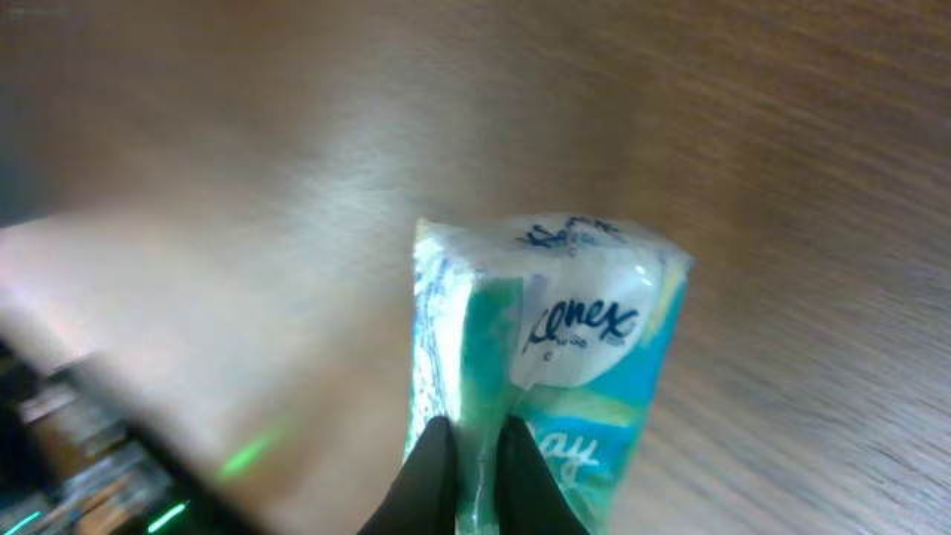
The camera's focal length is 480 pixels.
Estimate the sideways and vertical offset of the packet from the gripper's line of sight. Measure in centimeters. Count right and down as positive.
(+1.3, -3.6)
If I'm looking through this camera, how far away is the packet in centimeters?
7.6
